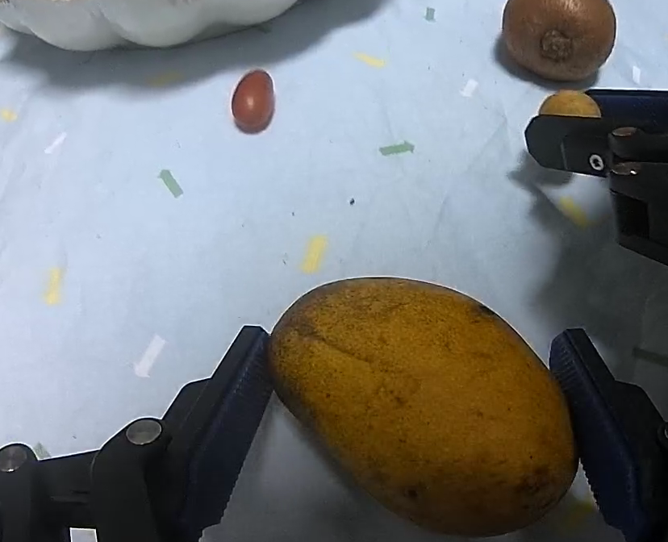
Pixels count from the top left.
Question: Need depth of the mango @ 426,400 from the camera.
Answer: 0.090 m

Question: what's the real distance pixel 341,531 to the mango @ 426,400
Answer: 0.054 m

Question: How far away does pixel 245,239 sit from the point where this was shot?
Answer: 0.169 m

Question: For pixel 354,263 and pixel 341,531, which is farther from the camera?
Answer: Pixel 354,263

